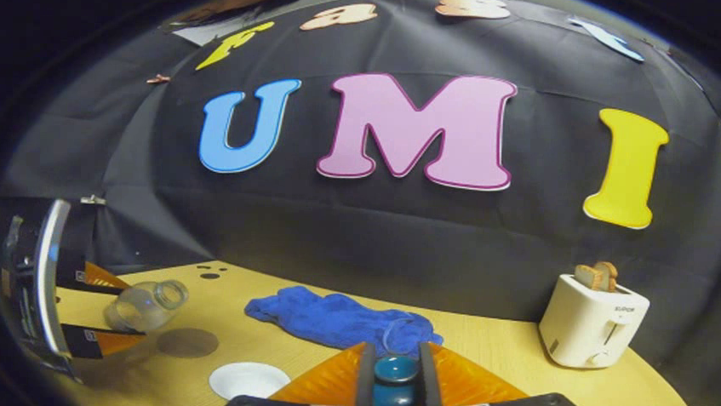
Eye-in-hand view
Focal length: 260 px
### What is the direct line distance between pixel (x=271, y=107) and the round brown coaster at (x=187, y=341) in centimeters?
59.5 cm

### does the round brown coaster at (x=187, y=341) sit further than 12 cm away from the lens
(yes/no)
yes

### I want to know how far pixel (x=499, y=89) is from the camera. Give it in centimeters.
40.7 cm

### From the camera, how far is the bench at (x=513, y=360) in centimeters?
28.6 cm

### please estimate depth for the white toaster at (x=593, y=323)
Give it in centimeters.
21.4 cm

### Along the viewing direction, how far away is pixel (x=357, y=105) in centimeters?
51.1 cm

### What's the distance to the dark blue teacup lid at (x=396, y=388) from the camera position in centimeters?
8.6 cm

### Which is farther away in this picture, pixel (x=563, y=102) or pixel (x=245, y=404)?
pixel (x=563, y=102)

